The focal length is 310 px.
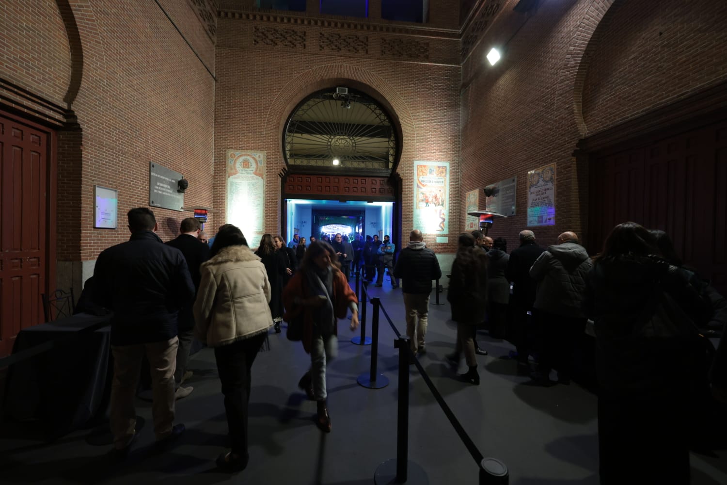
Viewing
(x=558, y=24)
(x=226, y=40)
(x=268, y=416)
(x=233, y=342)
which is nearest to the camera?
(x=233, y=342)

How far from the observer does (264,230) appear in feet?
33.1

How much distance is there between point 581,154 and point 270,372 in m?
6.41

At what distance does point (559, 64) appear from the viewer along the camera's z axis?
620cm

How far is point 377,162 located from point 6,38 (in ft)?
30.0

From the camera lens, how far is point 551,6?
6.45 m

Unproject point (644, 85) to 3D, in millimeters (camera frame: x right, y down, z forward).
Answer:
(4202, -2342, 4703)

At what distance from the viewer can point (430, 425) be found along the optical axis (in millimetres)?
2844

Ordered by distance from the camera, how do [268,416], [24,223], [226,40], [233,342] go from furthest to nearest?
[226,40] > [24,223] > [268,416] > [233,342]

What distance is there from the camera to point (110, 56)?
534cm

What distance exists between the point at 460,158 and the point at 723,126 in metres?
7.02

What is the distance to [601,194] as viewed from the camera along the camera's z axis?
564 centimetres

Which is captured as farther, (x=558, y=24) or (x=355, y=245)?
(x=355, y=245)

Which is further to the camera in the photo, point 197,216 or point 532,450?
point 197,216

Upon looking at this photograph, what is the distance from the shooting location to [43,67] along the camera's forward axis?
435cm

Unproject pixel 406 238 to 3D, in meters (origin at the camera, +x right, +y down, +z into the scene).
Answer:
(1.43, -0.12, 10.41)

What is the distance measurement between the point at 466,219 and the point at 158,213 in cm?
844

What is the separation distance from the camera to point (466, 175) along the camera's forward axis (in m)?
10.2

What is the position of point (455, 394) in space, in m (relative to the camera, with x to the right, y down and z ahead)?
(1.01, 1.65, 3.44)

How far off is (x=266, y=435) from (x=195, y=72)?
30.4ft

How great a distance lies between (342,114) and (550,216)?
892cm

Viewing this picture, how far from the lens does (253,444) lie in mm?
2574
